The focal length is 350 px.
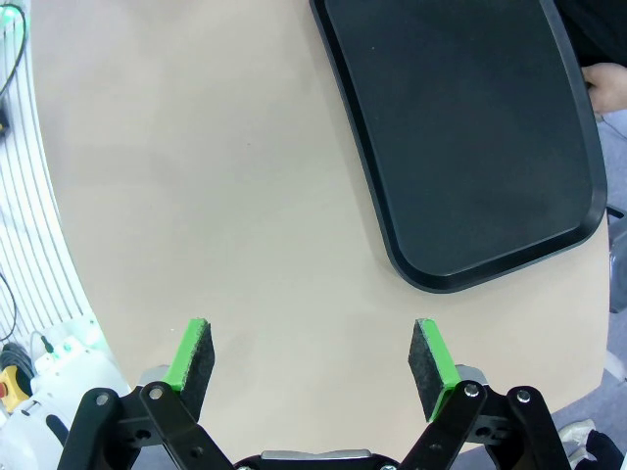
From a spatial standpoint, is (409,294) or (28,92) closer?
(409,294)

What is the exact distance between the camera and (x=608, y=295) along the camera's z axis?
1.097ft

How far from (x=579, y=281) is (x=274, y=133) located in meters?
0.373

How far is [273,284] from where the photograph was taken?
0.336 meters

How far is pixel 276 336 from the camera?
1.138 feet

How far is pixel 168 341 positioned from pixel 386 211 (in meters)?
0.263

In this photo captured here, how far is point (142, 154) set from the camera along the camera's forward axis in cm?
31.3

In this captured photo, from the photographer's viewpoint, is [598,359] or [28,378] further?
[28,378]

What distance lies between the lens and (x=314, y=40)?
29.0 cm

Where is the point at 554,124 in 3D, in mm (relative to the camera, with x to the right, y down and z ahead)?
(248, -122, 294)

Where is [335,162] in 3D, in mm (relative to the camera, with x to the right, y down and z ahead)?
(19, -72, 312)

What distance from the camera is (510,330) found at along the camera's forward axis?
34.2 centimetres

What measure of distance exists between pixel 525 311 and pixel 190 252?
35.8cm

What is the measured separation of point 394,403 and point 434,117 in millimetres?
302

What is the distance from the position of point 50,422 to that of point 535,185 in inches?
25.57

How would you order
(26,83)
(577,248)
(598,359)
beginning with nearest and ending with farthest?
(577,248)
(598,359)
(26,83)

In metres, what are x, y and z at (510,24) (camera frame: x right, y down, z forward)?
(0.200, -0.223, 0.275)

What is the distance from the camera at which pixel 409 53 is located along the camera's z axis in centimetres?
28.7

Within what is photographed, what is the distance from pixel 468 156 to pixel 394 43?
4.94 inches

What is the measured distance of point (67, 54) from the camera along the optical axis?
0.291 meters

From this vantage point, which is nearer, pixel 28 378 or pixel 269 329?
pixel 269 329

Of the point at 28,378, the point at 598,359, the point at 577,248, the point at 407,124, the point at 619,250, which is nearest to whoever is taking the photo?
the point at 407,124

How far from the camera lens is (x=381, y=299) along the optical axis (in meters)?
0.337
